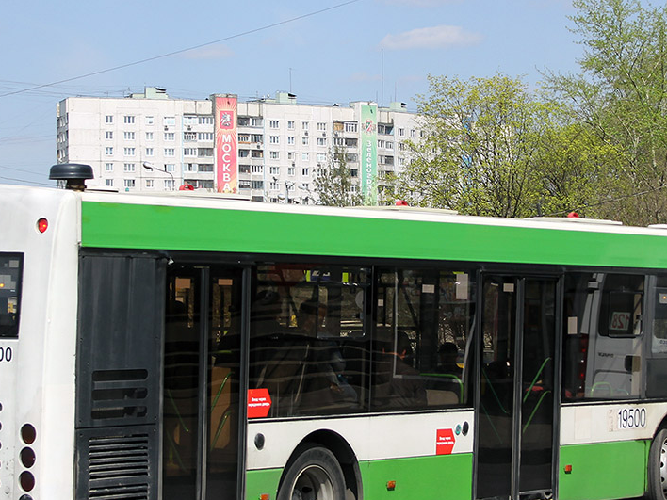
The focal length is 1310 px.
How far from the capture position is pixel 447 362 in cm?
1186

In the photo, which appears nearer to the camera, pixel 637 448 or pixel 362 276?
pixel 362 276

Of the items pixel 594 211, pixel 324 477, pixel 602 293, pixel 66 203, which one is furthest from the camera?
pixel 594 211

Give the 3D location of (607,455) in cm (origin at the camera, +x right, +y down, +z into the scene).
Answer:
(282, 212, 1360)

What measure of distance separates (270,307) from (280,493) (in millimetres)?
1471

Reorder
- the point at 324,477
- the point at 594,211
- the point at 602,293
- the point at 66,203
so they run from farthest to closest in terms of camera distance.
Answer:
the point at 594,211
the point at 602,293
the point at 324,477
the point at 66,203

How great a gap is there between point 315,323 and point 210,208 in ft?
4.53

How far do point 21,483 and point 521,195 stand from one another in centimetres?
4946

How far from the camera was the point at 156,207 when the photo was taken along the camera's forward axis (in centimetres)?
952

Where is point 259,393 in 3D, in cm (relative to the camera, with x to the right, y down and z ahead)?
(-57, 111, 1014)

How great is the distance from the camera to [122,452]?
9.11 m

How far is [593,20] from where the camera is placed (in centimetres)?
5995

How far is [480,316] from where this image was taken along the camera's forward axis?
12262 mm

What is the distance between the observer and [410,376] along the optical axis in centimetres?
1147

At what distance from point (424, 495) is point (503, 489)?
117 cm

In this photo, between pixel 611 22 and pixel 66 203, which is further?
pixel 611 22

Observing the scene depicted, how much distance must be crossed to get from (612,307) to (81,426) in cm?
670

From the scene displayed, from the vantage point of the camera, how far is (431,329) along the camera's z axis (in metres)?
11.7

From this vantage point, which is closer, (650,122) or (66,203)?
(66,203)

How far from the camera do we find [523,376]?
12648 millimetres

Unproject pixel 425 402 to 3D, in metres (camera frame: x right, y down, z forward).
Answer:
(0.81, 1.35, 11.59)

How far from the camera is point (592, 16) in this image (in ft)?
197

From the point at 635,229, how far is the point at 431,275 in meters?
3.46
